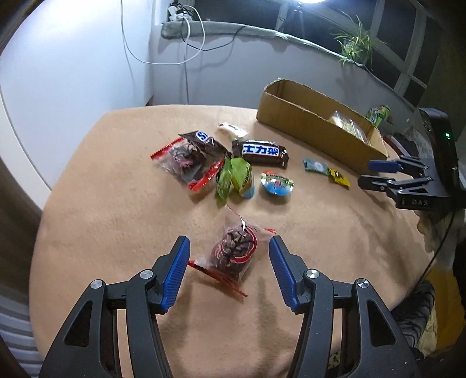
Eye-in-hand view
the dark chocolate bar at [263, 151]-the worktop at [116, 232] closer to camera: the worktop
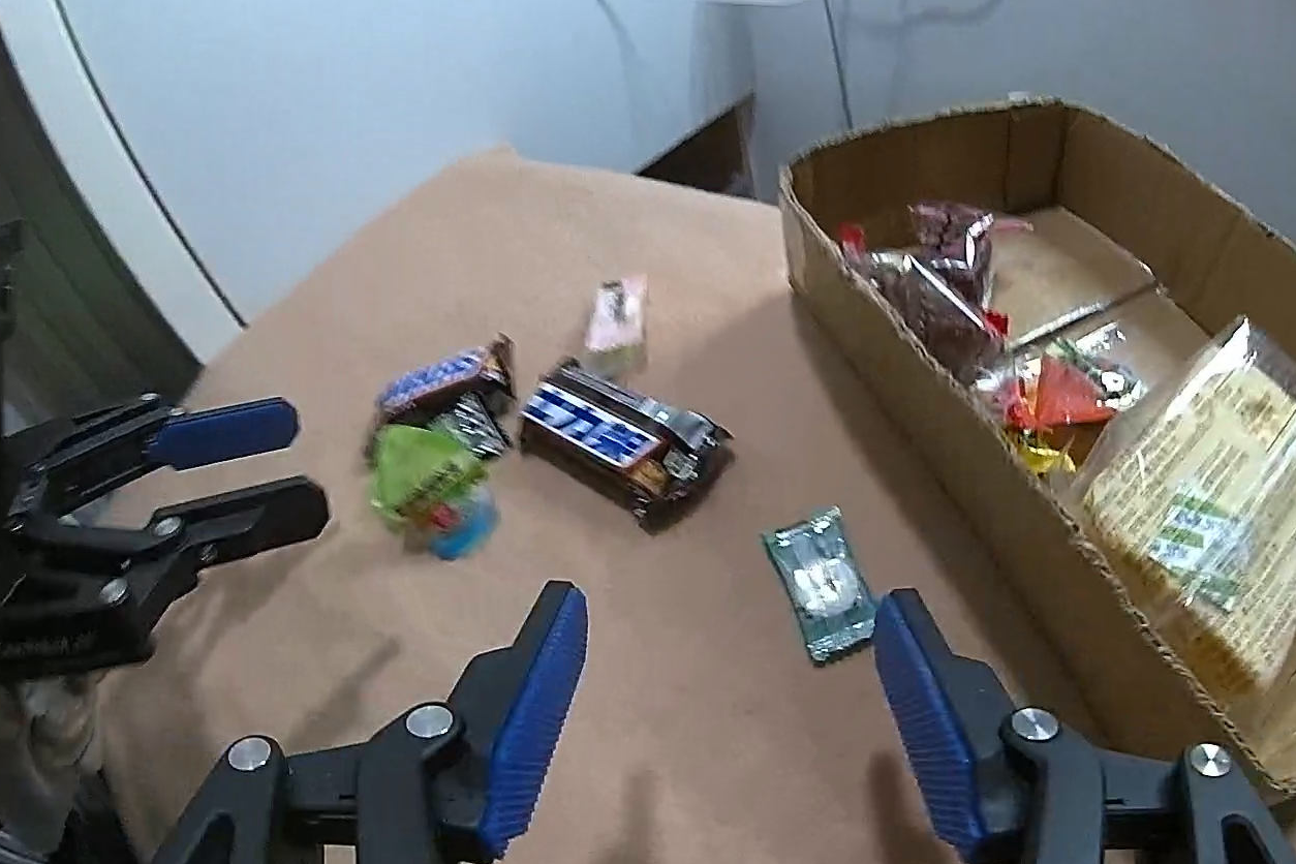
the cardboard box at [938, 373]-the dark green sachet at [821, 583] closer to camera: the cardboard box
